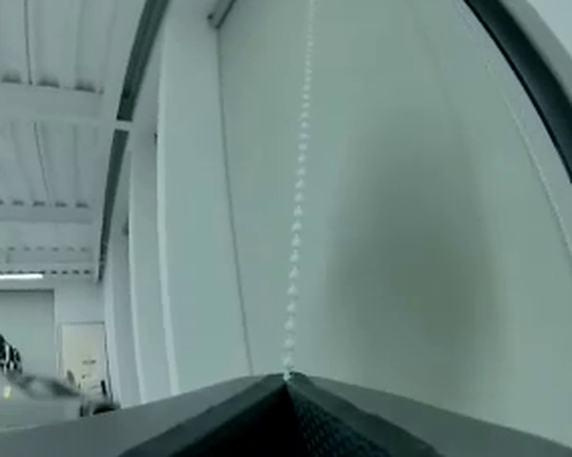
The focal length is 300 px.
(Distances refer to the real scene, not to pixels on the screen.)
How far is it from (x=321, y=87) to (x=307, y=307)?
19.46 inches

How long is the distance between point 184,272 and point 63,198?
3097mm

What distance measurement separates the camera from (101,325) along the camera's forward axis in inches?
211.00

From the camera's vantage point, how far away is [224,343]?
74.7 cm

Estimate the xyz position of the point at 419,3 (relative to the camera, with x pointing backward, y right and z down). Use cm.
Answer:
(-43.0, 23.1, -39.0)

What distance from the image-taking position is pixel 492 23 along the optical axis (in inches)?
12.98

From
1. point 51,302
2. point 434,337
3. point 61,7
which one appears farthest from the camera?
point 51,302

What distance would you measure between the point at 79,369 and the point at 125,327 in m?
3.368

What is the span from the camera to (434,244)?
43.4cm

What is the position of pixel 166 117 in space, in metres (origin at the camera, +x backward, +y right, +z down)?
(-0.883, -0.373, -0.346)

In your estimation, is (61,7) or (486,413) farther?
(61,7)

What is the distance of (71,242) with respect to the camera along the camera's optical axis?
13.684 feet

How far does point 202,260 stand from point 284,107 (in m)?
0.456

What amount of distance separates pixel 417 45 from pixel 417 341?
0.489 metres

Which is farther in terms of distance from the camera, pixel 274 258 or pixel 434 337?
pixel 274 258

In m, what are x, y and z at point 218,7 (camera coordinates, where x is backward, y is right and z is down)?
(-1.090, -0.281, -0.924)

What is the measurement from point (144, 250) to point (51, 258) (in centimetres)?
435.6

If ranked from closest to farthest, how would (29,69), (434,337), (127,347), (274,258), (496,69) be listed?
(496,69), (434,337), (274,258), (29,69), (127,347)

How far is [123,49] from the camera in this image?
1.323m

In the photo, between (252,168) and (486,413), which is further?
(252,168)

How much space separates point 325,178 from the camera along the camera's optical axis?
0.633 m

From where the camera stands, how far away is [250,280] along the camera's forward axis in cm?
81.5

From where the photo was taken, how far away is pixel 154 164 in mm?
1804
